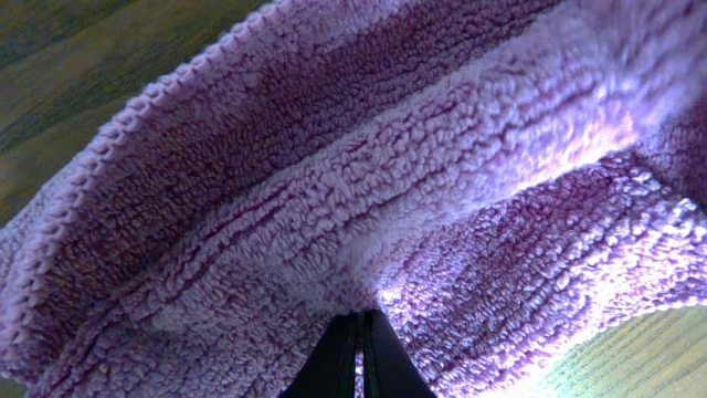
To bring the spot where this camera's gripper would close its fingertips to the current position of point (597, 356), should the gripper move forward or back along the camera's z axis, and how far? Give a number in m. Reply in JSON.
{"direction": "forward", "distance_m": 0.029}

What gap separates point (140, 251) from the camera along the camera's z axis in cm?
7.6

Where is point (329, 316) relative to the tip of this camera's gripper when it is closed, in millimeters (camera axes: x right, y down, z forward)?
(-5, -5, -8)

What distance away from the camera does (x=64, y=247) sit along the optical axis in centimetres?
7.0

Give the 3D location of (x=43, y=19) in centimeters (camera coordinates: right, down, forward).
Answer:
(-5.6, -3.2, 6.4)

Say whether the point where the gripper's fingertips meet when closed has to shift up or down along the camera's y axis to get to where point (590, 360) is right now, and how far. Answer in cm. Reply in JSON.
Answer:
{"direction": "down", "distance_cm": 2.3}

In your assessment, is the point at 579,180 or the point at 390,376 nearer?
the point at 390,376

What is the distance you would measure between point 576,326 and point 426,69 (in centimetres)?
7.9

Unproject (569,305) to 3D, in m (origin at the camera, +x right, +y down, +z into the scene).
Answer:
(0.057, 0.028, 0.095)

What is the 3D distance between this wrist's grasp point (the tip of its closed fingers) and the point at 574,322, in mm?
60

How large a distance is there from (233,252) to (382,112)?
1.71 inches

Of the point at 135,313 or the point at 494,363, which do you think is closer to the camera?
the point at 135,313

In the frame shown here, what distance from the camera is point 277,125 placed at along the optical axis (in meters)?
0.075

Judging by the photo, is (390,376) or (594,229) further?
(594,229)

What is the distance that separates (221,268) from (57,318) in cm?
3.5

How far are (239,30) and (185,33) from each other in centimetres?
1.1

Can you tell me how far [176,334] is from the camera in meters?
0.080

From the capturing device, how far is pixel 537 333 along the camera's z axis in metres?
0.096

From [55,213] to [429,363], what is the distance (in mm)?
92

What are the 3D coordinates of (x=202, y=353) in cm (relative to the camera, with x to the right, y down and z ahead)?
(-3.6, 3.6, 8.4)

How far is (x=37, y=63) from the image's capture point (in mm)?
65

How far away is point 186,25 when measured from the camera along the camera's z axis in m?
0.069

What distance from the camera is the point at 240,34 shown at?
69mm

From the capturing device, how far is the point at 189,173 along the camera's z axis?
0.076m

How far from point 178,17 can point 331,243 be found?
0.054 meters
